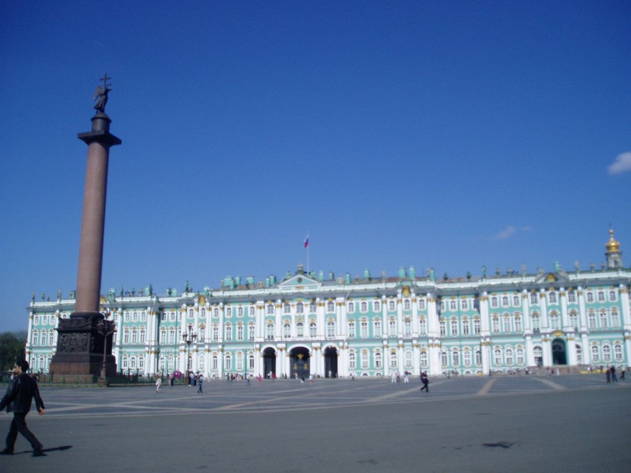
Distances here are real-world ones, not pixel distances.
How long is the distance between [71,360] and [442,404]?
28352 millimetres

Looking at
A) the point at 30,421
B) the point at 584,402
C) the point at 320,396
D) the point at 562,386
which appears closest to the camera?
the point at 30,421

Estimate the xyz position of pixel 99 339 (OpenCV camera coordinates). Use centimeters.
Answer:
(-1535, 731, 4319)

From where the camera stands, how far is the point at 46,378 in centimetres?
4241

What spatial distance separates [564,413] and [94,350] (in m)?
33.6

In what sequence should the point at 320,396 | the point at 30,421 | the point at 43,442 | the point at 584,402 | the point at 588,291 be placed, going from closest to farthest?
the point at 43,442, the point at 30,421, the point at 584,402, the point at 320,396, the point at 588,291

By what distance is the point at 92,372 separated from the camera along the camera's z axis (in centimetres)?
4175

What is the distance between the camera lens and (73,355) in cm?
4231

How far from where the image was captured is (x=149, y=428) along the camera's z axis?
15812 mm

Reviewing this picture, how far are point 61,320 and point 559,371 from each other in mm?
55865

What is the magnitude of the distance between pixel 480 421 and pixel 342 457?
7272 mm

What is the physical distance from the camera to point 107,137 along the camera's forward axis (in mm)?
45125

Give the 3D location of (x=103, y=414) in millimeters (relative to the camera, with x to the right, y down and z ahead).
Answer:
(-7167, 6009, 20453)

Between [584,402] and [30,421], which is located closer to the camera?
[30,421]

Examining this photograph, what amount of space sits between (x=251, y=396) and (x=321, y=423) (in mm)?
17771

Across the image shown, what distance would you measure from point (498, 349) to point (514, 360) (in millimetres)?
2389

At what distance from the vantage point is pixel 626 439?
1226 cm

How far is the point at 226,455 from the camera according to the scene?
11.2 m

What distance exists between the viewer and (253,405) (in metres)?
25.2

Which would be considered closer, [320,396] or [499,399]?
[499,399]

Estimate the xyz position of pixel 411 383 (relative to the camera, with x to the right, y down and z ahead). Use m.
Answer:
(8.39, 12.84, 52.91)

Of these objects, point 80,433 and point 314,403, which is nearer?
point 80,433

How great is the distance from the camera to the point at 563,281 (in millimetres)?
77625
